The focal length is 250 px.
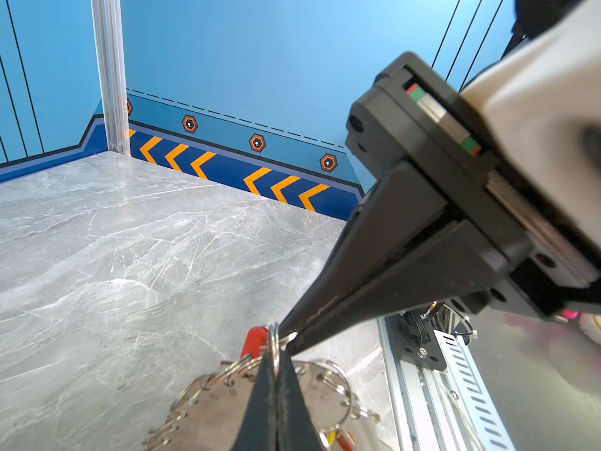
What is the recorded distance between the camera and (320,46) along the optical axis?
0.563m

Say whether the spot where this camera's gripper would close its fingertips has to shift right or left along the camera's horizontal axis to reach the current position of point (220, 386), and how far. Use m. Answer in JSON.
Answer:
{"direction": "left", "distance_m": 0.021}

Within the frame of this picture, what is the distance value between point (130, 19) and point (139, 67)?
9.7cm

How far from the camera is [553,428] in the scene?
34.2 cm

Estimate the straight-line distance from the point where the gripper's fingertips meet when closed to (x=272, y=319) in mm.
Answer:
264

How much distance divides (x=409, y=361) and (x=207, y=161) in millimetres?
639

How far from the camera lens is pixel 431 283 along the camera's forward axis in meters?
0.088

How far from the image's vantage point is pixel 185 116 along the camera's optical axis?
657 mm

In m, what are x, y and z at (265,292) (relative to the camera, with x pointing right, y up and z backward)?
(-0.057, -0.095, -0.382)

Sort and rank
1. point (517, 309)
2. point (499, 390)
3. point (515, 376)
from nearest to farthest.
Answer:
point (517, 309), point (499, 390), point (515, 376)

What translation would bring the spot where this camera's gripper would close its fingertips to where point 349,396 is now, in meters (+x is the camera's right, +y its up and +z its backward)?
(0.029, -0.015, -0.011)

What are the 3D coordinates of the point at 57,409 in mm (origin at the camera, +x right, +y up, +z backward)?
(-212, -150, -202)

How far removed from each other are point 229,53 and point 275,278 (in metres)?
0.513

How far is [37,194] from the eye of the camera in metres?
0.419

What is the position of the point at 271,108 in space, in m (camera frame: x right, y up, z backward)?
(-0.077, 0.277, -0.628)

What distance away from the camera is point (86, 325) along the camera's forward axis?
265mm

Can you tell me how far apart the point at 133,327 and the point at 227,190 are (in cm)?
39.9

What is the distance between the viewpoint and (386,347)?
1.200 feet

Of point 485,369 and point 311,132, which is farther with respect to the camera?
point 311,132

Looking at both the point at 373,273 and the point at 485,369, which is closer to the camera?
the point at 373,273

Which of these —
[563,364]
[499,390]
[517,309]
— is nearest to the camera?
[517,309]

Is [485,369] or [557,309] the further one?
[485,369]

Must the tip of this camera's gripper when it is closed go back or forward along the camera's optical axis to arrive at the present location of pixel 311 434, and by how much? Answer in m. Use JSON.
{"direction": "back", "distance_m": 0.034}

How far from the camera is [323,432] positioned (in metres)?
0.106

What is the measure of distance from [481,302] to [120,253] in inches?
16.93

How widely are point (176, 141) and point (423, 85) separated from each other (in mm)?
740

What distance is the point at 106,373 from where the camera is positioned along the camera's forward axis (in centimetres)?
23.5
